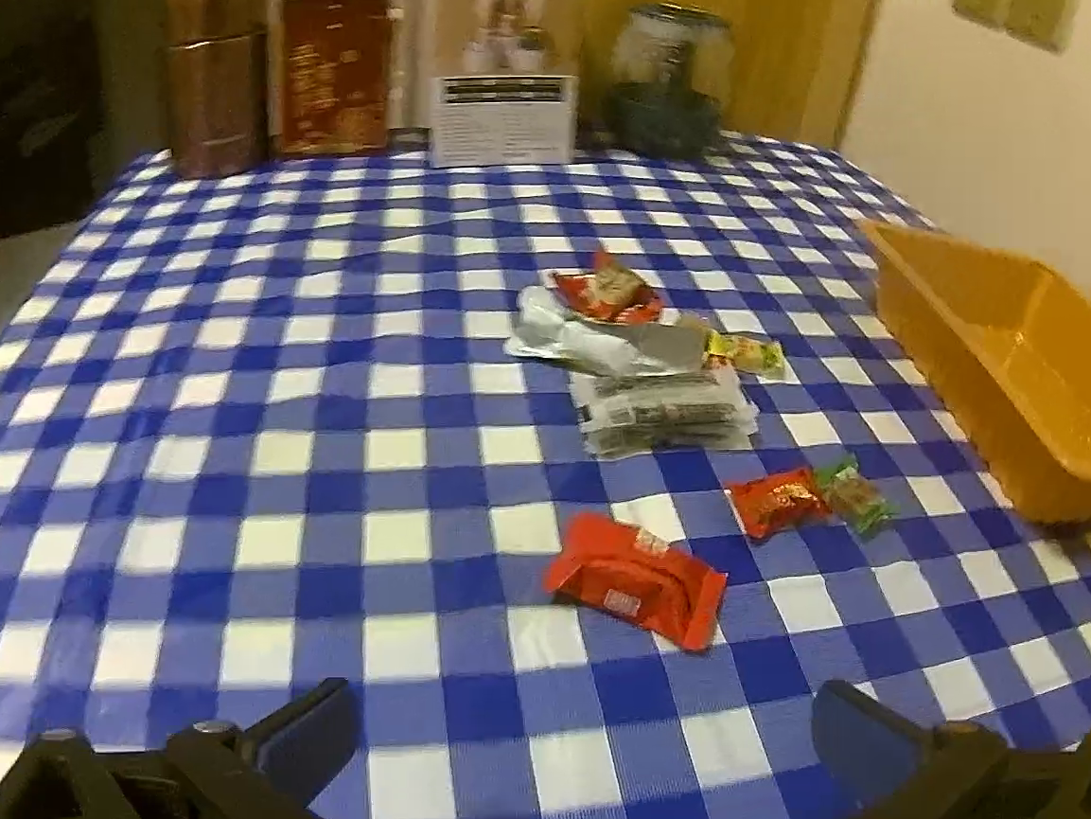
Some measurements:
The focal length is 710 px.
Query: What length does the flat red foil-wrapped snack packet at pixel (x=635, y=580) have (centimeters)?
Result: The overall length of the flat red foil-wrapped snack packet at pixel (x=635, y=580) works out to 6.7 centimeters.
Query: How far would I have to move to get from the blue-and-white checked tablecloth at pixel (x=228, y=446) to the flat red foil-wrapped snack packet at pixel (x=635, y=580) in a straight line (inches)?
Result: The distance of the blue-and-white checked tablecloth at pixel (x=228, y=446) from the flat red foil-wrapped snack packet at pixel (x=635, y=580) is about 8.1 inches.
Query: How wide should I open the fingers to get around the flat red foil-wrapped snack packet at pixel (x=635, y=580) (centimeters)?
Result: A gripper closing on the flat red foil-wrapped snack packet at pixel (x=635, y=580) needs an opening of about 3.4 centimeters.
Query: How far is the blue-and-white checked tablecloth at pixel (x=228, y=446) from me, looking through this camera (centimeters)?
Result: The distance from the camera to the blue-and-white checked tablecloth at pixel (x=228, y=446) is 31.1 centimeters.
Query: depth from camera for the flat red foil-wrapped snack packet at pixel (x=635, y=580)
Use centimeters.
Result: Measured from the camera, the flat red foil-wrapped snack packet at pixel (x=635, y=580) is 26.4 centimeters away.
